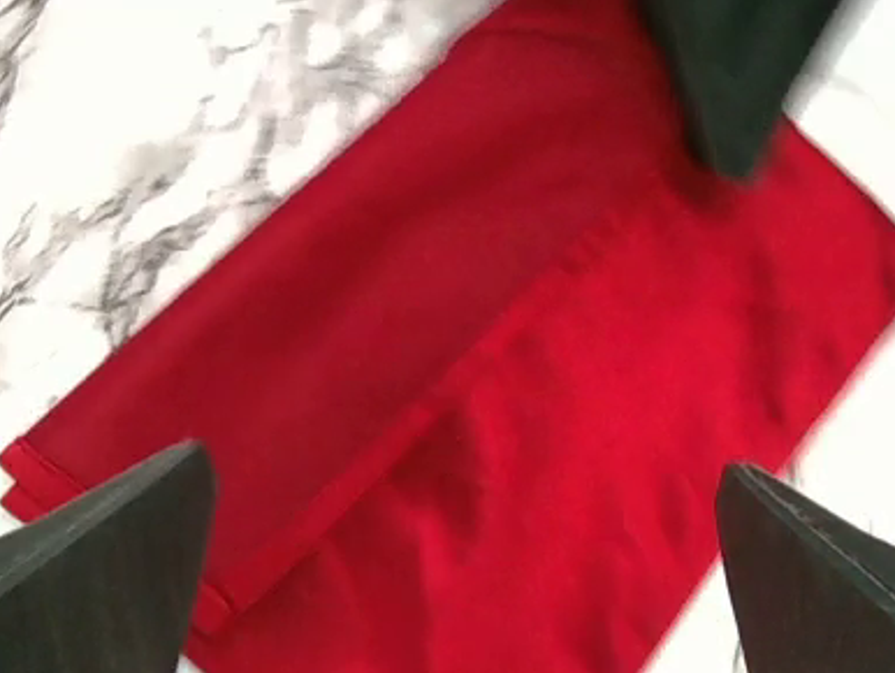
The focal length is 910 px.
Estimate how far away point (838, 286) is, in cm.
28.6
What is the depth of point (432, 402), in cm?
25.5
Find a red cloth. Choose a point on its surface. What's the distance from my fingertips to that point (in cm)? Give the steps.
Where the fingertips would meet: at (460, 487), depth ≈ 14.9 cm
Red cloth: at (471, 379), depth ≈ 25.9 cm
Forward = object depth - fingertip depth = 25.9 - 14.9 = 11.0 cm
Right of the fingertips ≈ -0.2 cm
Down from the fingertips ≈ -1.7 cm
Straight-line distance = √(forward² + right² + down²) = √(11.0² + (-0.2)² + (-1.7)²) = 11.1 cm
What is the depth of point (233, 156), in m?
0.254
